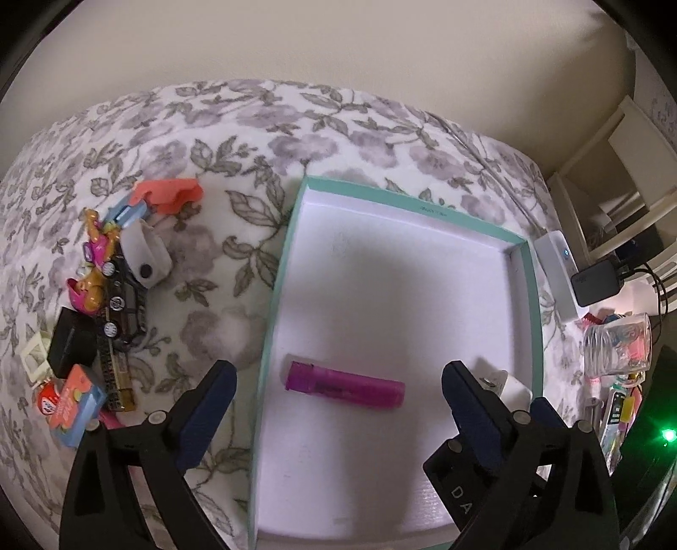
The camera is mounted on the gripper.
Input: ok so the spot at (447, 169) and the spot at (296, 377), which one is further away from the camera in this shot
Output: the spot at (447, 169)
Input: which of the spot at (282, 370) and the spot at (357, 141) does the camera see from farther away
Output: the spot at (357, 141)
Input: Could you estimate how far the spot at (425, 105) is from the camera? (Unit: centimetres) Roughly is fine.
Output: 31 cm
